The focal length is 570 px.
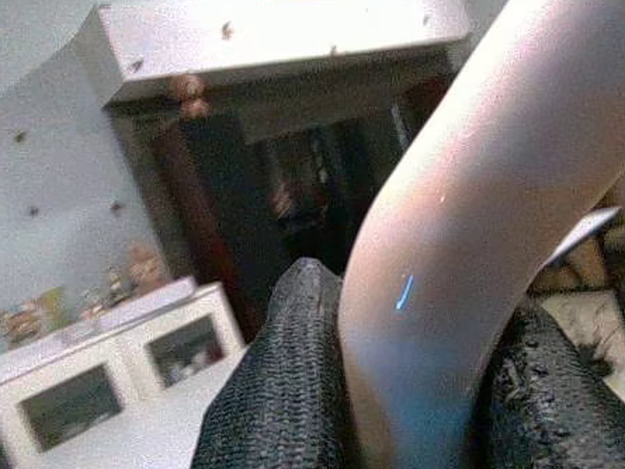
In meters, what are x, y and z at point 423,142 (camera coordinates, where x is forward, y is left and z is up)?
(0.072, -0.014, 0.012)

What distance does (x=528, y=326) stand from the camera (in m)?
0.07

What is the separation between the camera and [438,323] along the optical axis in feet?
0.21

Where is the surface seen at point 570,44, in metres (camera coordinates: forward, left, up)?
(0.061, -0.028, 0.021)

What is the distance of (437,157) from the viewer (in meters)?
0.07

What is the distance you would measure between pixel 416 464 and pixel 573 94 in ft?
0.15

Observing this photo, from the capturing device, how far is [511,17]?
0.222 feet

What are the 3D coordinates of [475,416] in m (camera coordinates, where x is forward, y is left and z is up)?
(0.068, -0.020, -0.022)

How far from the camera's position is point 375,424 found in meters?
0.07

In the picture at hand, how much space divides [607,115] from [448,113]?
0.02 m

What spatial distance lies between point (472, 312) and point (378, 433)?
0.76 inches

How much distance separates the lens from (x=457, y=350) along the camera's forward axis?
65 millimetres

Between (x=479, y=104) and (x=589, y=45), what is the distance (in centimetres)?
1.3

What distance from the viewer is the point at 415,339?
0.215 ft

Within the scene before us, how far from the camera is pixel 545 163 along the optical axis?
62 millimetres

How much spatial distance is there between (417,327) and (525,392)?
0.01 meters

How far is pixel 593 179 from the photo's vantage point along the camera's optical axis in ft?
0.21
